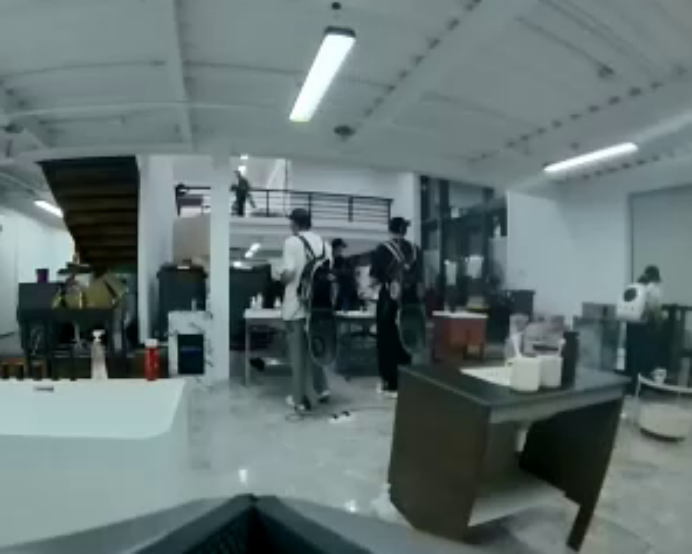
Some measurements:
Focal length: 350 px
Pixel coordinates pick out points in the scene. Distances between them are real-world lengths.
Between the point at (307, 43) and the point at (178, 241), what's the distance? Answer: 3.76m.
Depth-wise, the point at (153, 274) or the point at (132, 258): which comes first? Answer: The point at (153, 274).
With the point at (307, 43) as zero, what's the depth of the point at (139, 335)? Answer: 1.15m.
Does the point at (178, 241) or the point at (150, 80) sit farther from the camera? Answer: The point at (178, 241).
What's the as-the-crow-flies distance from the point at (150, 80) to the point at (393, 269)? Answer: 2.75m.
Can you estimate how far the point at (139, 335) is from the point at (132, 258)? Answer: 1.74m.
How far does the camera sit from the point at (393, 269)? Answer: 3.27m.
